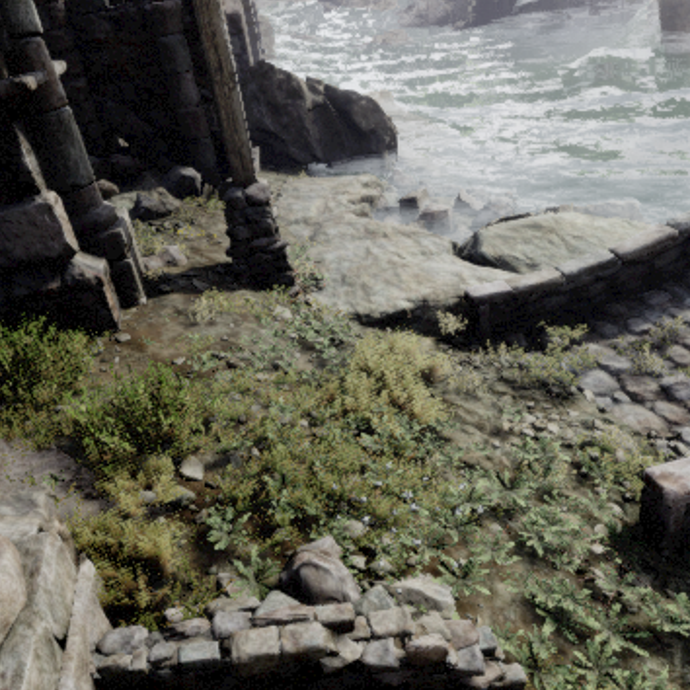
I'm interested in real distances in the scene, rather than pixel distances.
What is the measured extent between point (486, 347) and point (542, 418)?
176 centimetres

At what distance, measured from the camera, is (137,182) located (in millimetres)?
10589

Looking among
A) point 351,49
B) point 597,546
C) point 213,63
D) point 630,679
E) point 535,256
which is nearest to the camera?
point 630,679

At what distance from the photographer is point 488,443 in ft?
19.0

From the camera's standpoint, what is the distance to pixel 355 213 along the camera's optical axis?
11.9m

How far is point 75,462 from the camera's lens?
480 centimetres

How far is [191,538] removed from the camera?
167 inches

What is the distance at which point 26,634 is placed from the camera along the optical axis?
221 cm

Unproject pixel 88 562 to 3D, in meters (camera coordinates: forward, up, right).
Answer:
(3.64, -1.34, -1.58)

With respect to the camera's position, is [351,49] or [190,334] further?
[351,49]

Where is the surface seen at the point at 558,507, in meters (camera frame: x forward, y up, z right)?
(4.95, -1.33, 1.71)

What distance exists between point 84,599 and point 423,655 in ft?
5.50

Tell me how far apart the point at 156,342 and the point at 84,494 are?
228 cm

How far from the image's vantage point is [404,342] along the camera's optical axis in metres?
7.10

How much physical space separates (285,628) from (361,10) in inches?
1888

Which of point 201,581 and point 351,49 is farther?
point 351,49

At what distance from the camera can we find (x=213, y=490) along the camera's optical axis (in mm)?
4682

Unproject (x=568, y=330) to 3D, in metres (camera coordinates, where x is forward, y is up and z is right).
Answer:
(7.68, 0.13, 2.67)

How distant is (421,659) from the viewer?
2966mm

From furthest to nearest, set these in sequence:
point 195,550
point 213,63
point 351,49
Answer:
point 351,49 > point 213,63 > point 195,550

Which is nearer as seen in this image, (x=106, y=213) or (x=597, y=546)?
(x=597, y=546)

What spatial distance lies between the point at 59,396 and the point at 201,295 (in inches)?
98.8

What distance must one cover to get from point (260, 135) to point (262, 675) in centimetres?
1423
